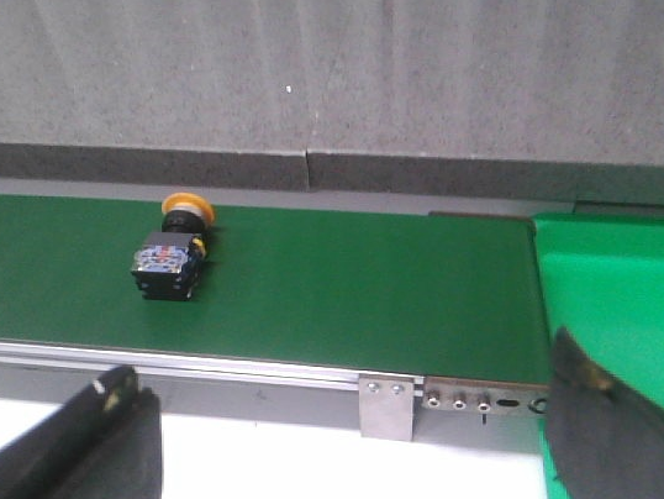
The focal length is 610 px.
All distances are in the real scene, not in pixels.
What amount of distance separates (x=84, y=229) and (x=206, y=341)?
0.160 m

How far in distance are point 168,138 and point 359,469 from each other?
314mm

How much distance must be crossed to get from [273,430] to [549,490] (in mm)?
178

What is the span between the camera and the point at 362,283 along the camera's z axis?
419 mm

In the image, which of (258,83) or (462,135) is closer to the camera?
(462,135)

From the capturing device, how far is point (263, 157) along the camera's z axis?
1.663ft

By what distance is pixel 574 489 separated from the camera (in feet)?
0.342

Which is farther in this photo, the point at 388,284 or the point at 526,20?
the point at 526,20

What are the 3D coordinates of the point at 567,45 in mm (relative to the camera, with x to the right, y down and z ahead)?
(244, -212, 631)

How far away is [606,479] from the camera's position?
0.305 feet

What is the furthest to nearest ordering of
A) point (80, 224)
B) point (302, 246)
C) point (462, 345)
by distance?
1. point (80, 224)
2. point (302, 246)
3. point (462, 345)

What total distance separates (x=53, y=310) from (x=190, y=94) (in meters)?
0.263

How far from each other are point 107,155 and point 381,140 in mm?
236

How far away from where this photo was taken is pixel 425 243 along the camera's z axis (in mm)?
443

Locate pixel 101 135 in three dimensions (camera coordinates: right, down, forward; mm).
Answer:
(-202, -100, 536)

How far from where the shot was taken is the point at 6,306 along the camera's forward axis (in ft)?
1.373

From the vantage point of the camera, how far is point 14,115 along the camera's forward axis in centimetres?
56.8

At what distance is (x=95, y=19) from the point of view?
0.746 metres

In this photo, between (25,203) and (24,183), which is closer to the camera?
(25,203)

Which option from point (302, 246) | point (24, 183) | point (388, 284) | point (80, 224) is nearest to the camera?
point (388, 284)

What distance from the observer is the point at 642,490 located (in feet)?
0.273

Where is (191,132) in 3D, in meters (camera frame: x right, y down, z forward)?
(-0.123, -0.102, 0.532)

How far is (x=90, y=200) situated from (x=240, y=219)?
0.422 ft
